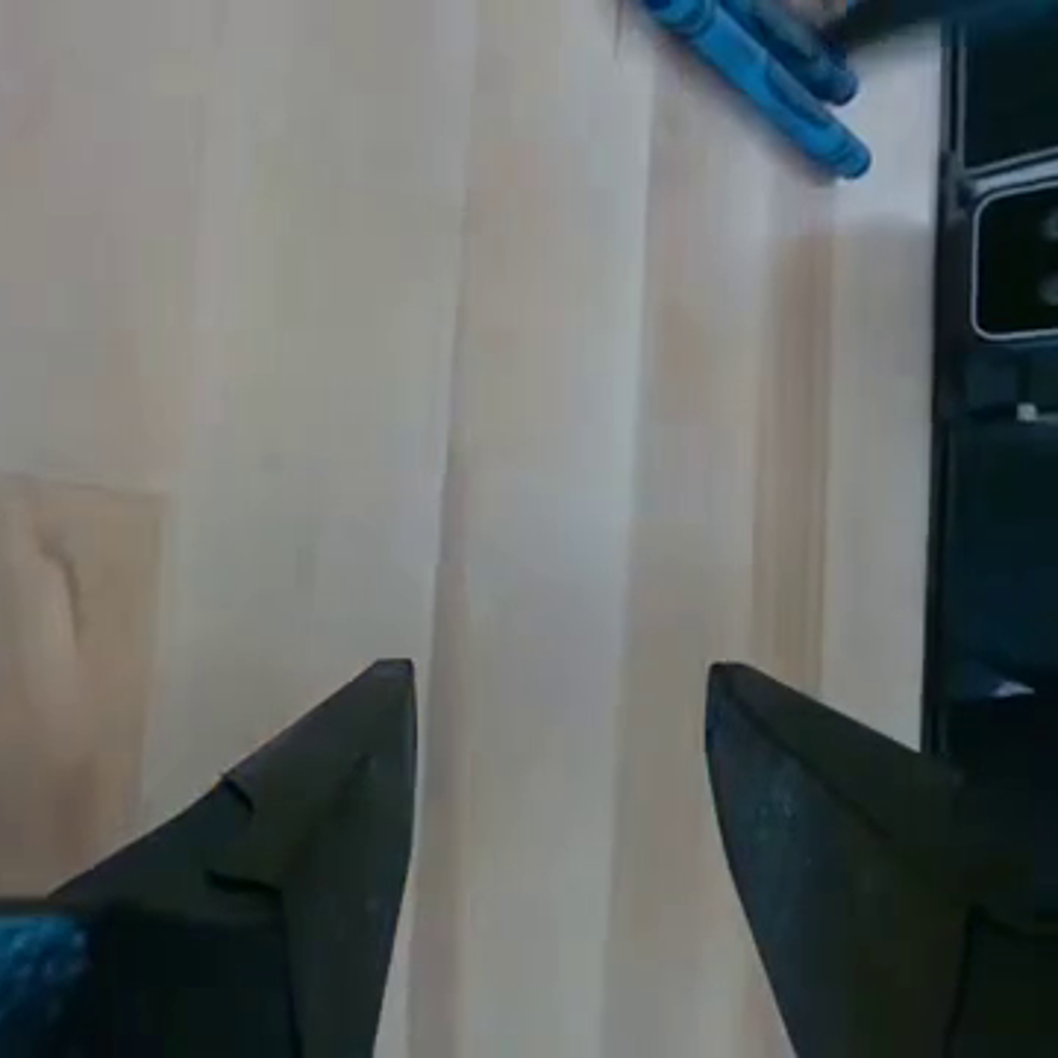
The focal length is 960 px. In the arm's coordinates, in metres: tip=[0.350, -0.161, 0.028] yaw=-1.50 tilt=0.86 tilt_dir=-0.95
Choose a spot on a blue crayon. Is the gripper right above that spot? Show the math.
Blue crayon: pixel (806, 121)
Where the gripper would land: (379, 685)
Gap right in the picture: about 0.116 m
Gap up in the picture: about 0.120 m
Picture right, in the arm's axes = (cos(yaw), sin(yaw)) = (cos(-1.50), sin(-1.50)) = (0.071, -0.997)
Picture up, in the arm's axes = (-sin(yaw), cos(yaw)) = (0.997, 0.071)
Move = gap right * picture right + gap up * picture up = 0.116 * (0.071, -0.997) + 0.120 * (0.997, 0.071) = (0.128, -0.107) m
Target = tip + move = (0.350, -0.161) + (0.128, -0.107) = (0.478, -0.268) m
Length of the move = sqrt(0.128^2 + (-0.107)^2) = 0.167 m
Lined up (within 0.02 m)? 0.167 >= 0.02, so no
